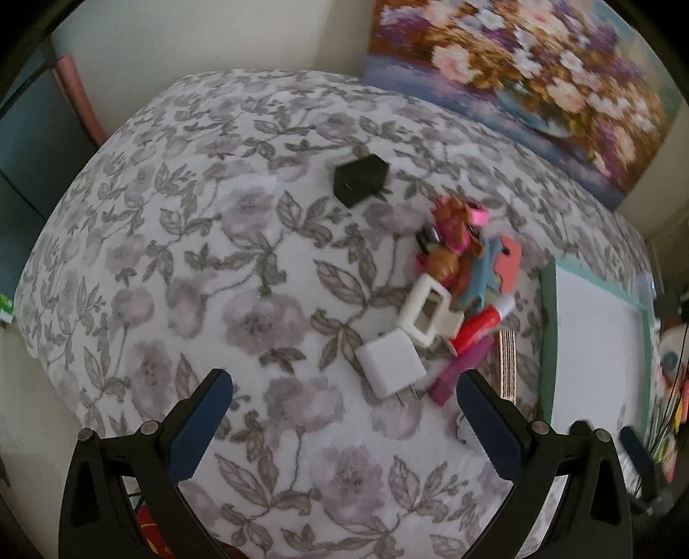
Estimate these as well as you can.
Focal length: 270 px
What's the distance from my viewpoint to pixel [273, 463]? About 17.8 cm
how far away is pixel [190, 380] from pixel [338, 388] About 13.1 cm
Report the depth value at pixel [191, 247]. About 24.0 cm
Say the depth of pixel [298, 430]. About 19.0 cm
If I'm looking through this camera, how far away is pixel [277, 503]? About 16.4 cm
